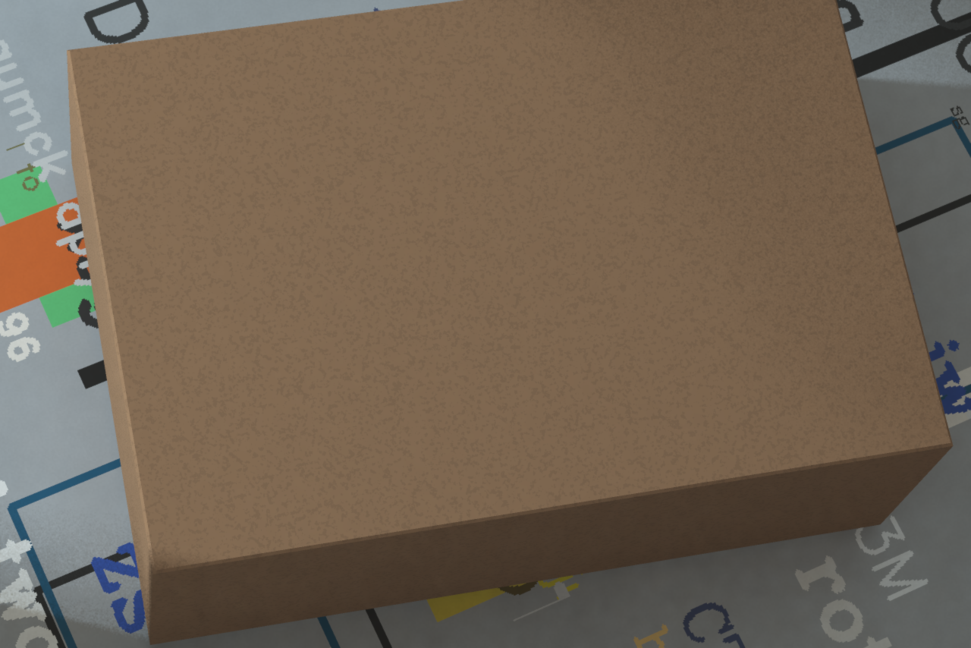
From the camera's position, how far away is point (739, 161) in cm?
83.1

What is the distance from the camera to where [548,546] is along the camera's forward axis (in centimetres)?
82.8

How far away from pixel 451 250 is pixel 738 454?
10.1cm

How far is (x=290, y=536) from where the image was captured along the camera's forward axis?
30.53 inches

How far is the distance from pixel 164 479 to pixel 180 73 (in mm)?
124

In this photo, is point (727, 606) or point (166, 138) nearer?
point (166, 138)

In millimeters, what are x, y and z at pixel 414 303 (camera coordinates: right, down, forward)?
(-20, -6, 803)

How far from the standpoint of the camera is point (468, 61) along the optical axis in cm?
83.2

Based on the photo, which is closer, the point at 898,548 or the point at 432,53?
the point at 432,53

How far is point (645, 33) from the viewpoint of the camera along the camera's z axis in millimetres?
842

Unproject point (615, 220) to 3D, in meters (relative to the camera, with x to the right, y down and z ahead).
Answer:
(0.038, -0.030, 0.820)

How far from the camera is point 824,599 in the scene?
877mm

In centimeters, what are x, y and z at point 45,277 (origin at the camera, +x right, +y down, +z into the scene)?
(-13.9, -1.5, 88.3)

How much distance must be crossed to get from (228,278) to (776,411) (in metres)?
0.162

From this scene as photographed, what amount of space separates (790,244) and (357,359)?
0.439 ft

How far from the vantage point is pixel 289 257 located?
804mm

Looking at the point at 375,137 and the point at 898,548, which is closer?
the point at 375,137

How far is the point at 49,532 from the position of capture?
2.804 feet

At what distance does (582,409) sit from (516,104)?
0.316ft

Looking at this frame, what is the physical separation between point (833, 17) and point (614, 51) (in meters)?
0.070

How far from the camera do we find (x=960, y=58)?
0.949 metres
